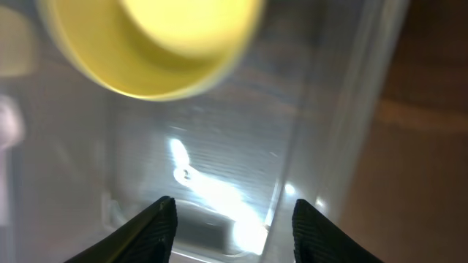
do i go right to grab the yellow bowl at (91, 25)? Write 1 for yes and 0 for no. 0
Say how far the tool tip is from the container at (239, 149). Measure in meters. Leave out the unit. 0.096
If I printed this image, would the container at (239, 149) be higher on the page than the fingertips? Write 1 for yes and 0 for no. 1
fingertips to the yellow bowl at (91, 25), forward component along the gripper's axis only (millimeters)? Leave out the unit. 77
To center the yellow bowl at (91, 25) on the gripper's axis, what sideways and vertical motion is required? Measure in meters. left by 0.082, then up by 0.070
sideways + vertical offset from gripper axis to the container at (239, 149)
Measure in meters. right by 0.005, then down by 0.021
